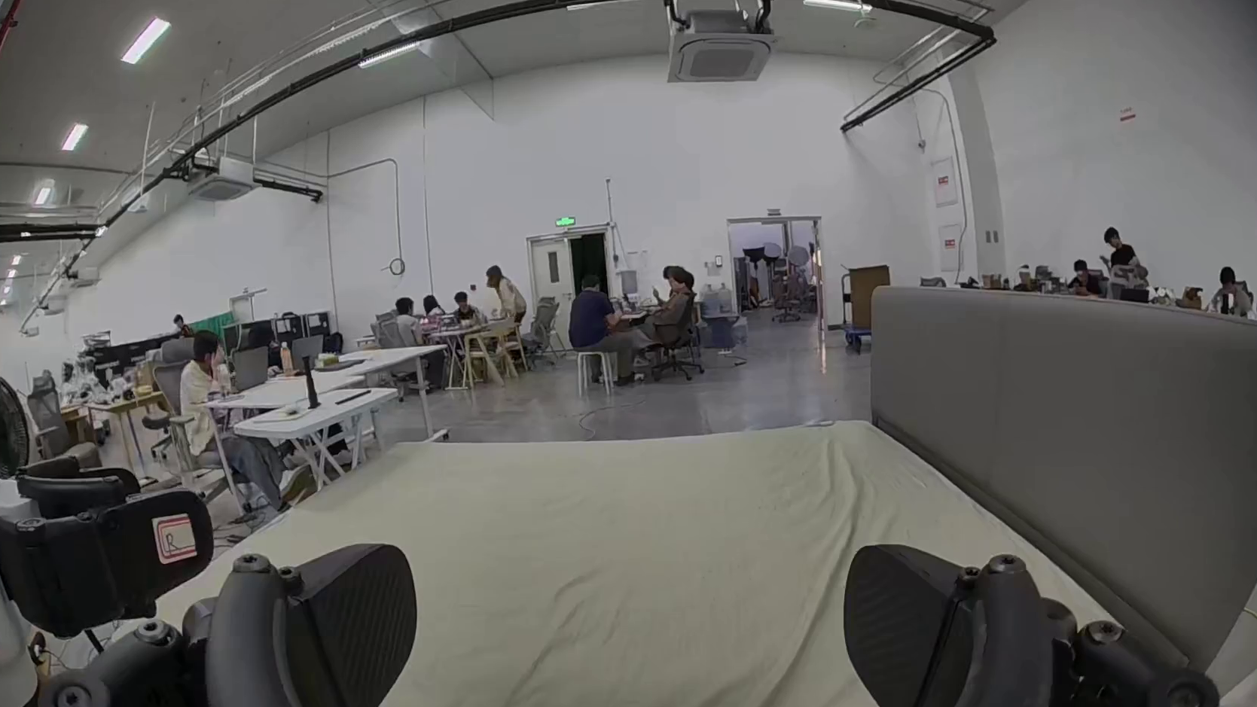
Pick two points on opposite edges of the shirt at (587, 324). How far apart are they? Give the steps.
Physical span: about 60.1 cm
Edge pixels: (582, 348), (596, 290)
Apparent span = sqrt((596 - 582)^2 + (348 - 290)^2) = 60 px
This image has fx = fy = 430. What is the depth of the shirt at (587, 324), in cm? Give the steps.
Distance = focal length * physical span / apparent span = 430 * 60.1 / 60 = 430.7 cm
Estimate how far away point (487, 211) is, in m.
7.171
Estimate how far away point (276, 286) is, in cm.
765.7
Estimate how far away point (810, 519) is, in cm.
90.5
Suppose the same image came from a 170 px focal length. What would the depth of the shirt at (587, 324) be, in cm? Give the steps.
Distance = focal length * physical span / apparent span = 170 * 60.1 / 60 = 170.3 cm
